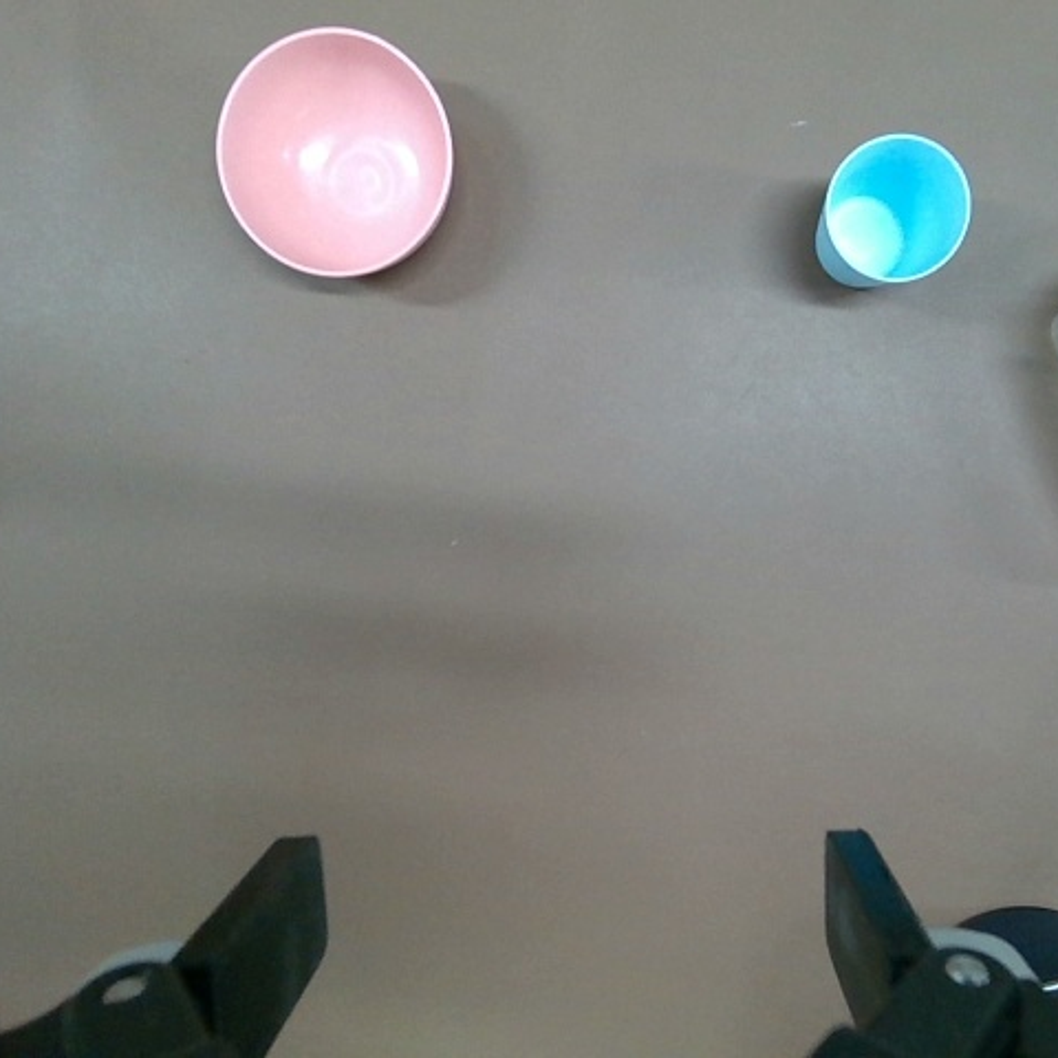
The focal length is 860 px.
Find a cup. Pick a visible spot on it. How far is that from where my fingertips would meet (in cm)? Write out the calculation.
Where the fingertips would meet: at (577, 842), depth ≈ 16.4 cm
Cup: at (895, 219), depth ≈ 52.4 cm
Forward = object depth - fingertip depth = 52.4 - 16.4 = 36.0 cm
Right of the fingertips ≈ 17.3 cm
Down from the fingertips ≈ -25.3 cm
Distance = sqrt(forward^2 + right^2 + down^2) = sqrt(36.0^2 + 17.3^2 + (-25.3)^2) = 47.3 cm
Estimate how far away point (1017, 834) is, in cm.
57.9
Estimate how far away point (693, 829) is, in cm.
58.4
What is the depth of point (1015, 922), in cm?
57.7
